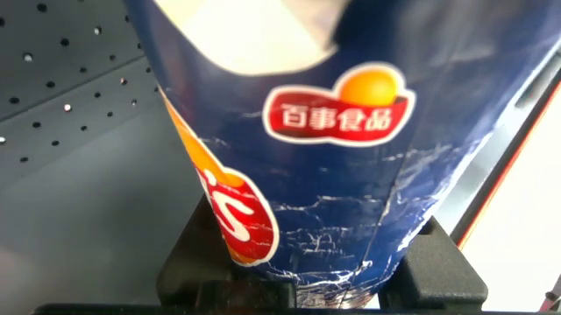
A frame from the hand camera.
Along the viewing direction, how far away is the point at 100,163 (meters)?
It's roughly 0.250 m from the lens.

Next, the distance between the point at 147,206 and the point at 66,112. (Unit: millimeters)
Just about 102 mm.

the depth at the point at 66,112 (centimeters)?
About 23.2 cm from the camera.

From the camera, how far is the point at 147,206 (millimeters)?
I'd say 231 mm.

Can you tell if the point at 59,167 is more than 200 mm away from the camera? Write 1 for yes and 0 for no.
1

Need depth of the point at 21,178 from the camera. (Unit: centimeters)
Maybe 23.5 cm.

